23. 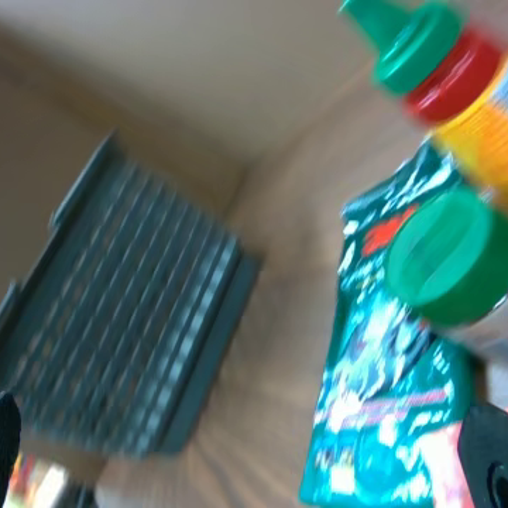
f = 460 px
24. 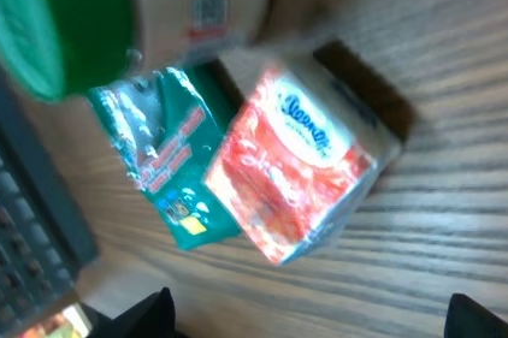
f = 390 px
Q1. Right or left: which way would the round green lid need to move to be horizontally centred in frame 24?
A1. right

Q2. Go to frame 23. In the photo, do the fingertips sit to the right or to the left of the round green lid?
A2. left

